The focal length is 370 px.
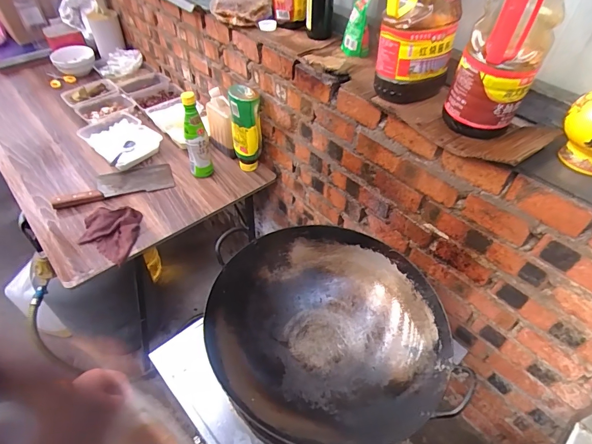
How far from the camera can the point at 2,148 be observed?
118.1 cm

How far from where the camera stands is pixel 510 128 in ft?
2.131

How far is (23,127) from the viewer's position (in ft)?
4.165

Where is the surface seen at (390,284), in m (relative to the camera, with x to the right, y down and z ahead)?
(0.203, 0.135, 0.805)

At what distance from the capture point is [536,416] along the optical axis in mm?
780

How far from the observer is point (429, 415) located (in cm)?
57.9

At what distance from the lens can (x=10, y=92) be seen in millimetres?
1445

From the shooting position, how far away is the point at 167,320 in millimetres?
1598

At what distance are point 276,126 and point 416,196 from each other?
0.442 meters

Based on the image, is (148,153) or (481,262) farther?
(148,153)

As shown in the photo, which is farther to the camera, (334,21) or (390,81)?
(334,21)

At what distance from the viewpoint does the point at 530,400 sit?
773 mm

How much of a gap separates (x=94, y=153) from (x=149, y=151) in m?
0.174

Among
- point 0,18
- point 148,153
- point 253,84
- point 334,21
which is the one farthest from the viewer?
point 0,18

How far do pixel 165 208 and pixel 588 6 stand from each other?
37.97 inches

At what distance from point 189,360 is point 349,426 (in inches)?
13.84

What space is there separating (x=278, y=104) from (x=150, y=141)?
466 millimetres

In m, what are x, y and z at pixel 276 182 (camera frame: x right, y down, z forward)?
(-0.060, -0.122, 1.151)

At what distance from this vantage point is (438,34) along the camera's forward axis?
62.7 centimetres

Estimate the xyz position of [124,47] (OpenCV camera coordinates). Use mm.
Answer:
(-691, -705, 1503)

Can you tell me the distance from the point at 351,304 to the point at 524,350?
1.114ft

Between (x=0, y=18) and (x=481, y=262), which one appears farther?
(x=0, y=18)

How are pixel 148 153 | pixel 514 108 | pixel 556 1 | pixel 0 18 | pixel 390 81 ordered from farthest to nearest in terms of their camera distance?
1. pixel 0 18
2. pixel 148 153
3. pixel 390 81
4. pixel 514 108
5. pixel 556 1
